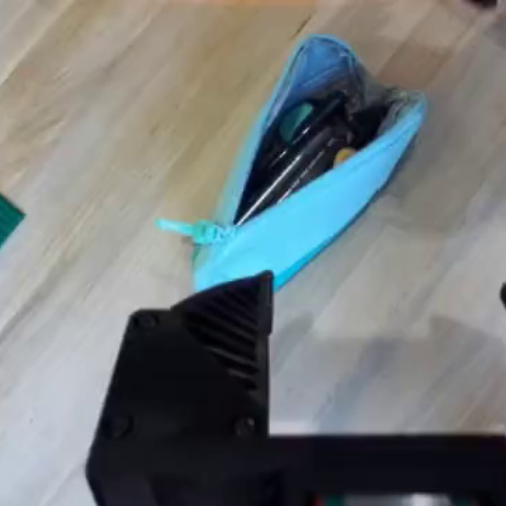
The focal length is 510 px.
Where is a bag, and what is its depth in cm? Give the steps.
Pixel: (279, 239)
Opposite edges: (246, 141), (349, 222)
Span in the image = sqrt((349 - 246)^2 + (222 - 141)^2) = 131 px
Real span: about 10.8 cm
Depth = focal length * real span / span in the image = 510 * 10.8 / 131 = 42.0 cm
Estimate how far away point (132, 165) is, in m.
0.497
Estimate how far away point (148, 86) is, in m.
0.514
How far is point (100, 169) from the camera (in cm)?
50.0
